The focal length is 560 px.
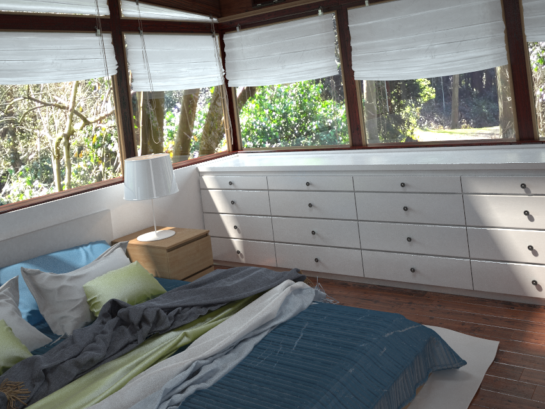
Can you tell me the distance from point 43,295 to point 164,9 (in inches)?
104

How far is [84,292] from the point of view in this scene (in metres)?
3.35

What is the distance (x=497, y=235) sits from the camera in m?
3.63

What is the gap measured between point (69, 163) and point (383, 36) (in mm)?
2623

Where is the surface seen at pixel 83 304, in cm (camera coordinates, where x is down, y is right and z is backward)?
(55, -106, -331)

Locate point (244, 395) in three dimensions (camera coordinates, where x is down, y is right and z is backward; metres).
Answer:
(0.74, -0.11, -2.42)

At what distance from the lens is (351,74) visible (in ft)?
15.4

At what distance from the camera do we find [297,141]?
5186mm

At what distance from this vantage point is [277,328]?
2.99 m

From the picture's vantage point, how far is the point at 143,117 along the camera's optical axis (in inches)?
183

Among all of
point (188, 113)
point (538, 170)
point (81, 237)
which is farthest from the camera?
point (188, 113)

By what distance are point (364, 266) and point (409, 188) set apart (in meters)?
0.71

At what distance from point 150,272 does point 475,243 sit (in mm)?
2185

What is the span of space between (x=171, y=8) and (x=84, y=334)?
3.08 metres

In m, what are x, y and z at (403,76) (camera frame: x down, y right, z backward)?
(-1.00, 1.05, -4.34)

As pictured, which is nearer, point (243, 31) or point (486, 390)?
point (486, 390)

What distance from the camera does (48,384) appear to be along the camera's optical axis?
252 centimetres

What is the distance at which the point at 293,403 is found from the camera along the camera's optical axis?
2.32 meters

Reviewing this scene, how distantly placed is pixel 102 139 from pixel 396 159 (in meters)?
2.24

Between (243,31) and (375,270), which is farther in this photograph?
(243,31)

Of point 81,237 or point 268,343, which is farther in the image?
point 81,237

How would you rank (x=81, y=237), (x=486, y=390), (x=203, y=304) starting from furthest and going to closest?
(x=81, y=237), (x=203, y=304), (x=486, y=390)

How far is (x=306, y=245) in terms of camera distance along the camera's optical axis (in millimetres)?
4509
